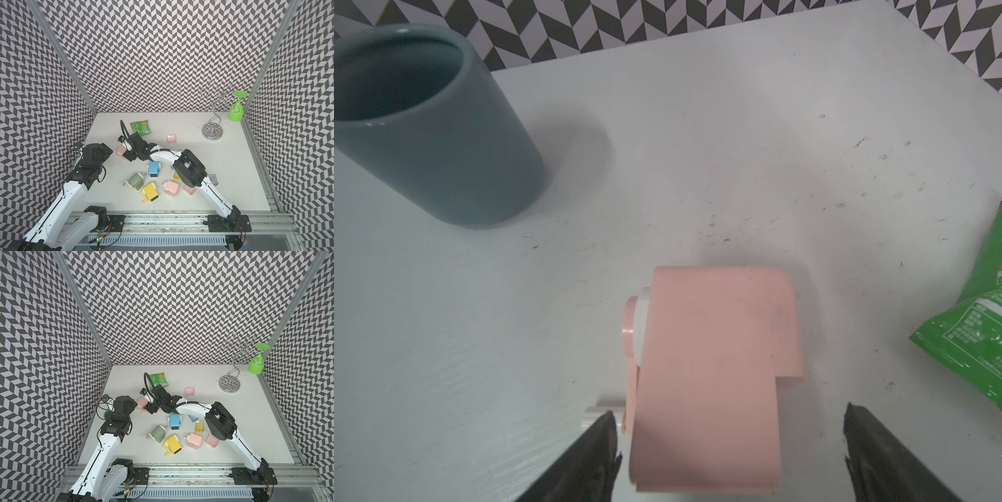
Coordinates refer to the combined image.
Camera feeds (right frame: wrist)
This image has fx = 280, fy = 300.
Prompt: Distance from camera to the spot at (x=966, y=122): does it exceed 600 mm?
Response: nope

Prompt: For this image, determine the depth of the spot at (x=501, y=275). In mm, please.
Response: Maybe 188 mm.

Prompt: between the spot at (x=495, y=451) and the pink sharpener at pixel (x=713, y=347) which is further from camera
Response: Farther: the spot at (x=495, y=451)

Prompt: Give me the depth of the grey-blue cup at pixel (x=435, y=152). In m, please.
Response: 0.163 m.

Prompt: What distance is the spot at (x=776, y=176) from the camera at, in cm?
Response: Somewhere near 21.6 cm.

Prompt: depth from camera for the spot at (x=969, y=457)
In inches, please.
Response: Somewhere near 4.7 in.

